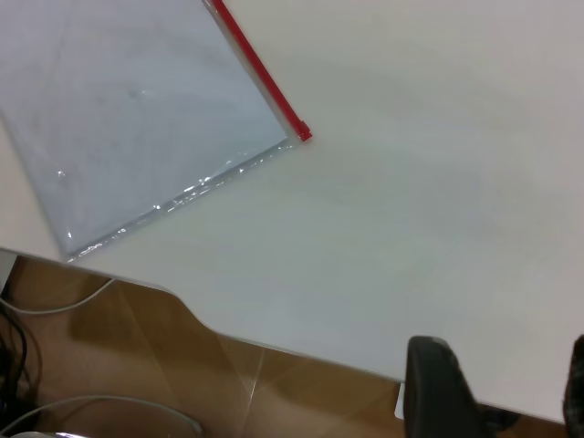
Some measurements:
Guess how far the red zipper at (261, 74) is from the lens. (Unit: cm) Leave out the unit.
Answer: 52.8
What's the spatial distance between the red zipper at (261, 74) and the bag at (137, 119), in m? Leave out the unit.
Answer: 0.124
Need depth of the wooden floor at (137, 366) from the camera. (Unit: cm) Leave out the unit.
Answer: 132.9
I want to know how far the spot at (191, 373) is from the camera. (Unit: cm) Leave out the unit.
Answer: 131.1
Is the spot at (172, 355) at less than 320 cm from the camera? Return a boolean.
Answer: true
